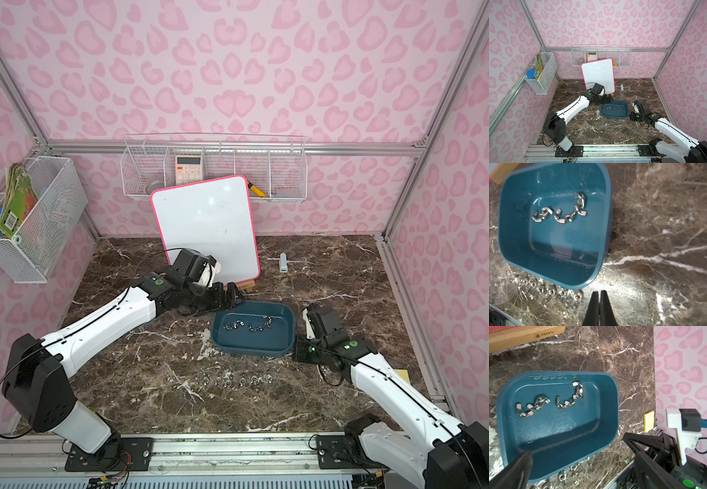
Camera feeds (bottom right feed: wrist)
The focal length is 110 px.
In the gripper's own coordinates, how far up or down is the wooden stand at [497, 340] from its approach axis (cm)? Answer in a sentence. In the wrist view, the vertical jog that puts the tool tip in line with the wooden stand at [497, 340] is 8.3 cm up.
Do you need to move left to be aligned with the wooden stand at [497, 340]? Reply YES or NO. YES
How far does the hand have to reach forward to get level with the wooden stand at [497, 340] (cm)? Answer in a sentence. Moving straight along its axis, the tool tip reaches the level of the wooden stand at [497, 340] after 9.5 cm.
